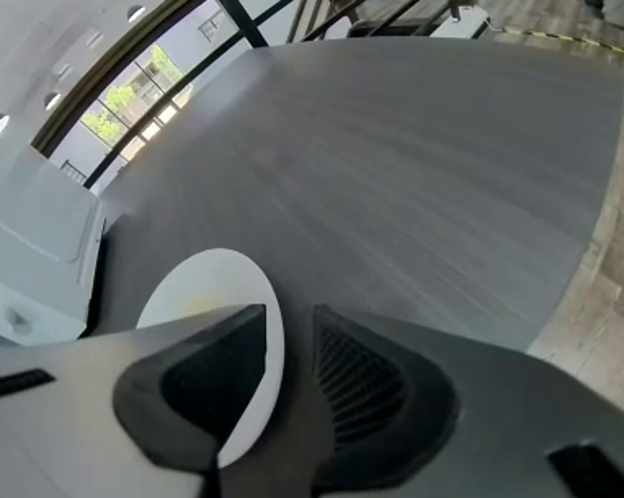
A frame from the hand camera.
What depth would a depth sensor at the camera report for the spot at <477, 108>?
0.15 metres
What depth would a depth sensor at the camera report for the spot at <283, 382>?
0.14 metres
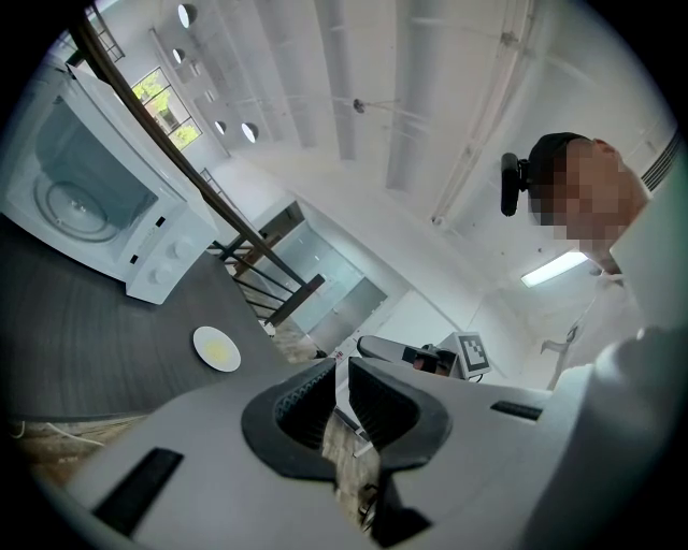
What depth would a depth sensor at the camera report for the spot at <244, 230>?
1.06 metres
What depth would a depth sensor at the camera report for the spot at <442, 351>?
0.19 metres
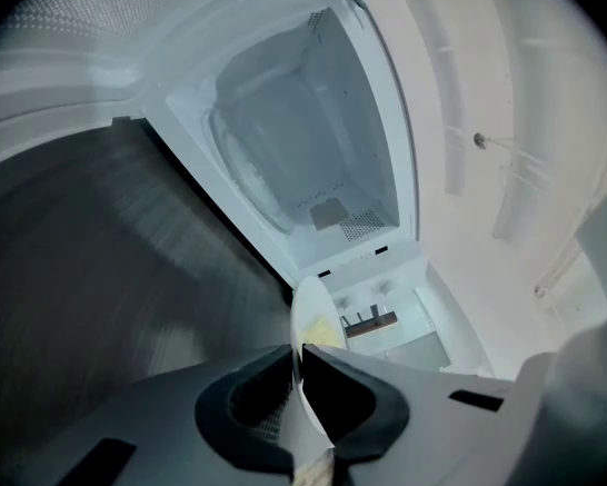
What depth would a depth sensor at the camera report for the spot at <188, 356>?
0.09 metres
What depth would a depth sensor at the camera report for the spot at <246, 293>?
0.20 metres
